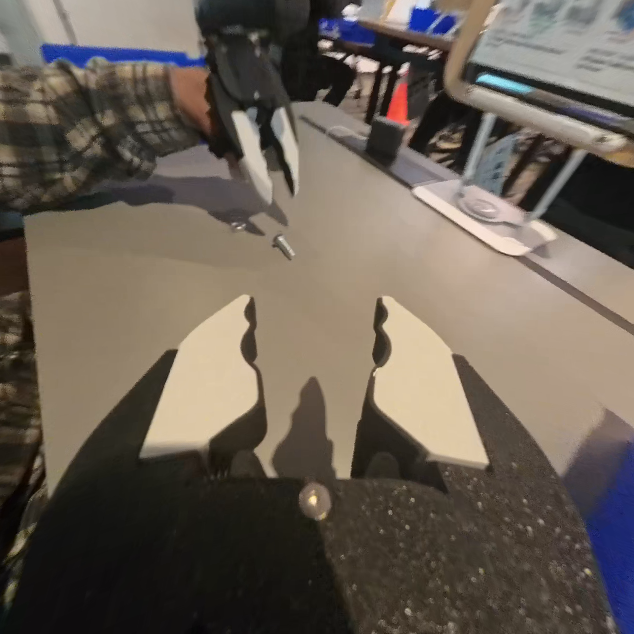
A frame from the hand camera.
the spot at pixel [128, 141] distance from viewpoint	0.310 m.
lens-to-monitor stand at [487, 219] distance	0.466 m.
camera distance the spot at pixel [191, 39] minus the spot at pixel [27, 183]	3.460 m.
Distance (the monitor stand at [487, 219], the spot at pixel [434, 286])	0.228 m.
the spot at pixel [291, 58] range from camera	1.897 m.
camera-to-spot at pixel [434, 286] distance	0.348 m.
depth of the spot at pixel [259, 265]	0.331 m.
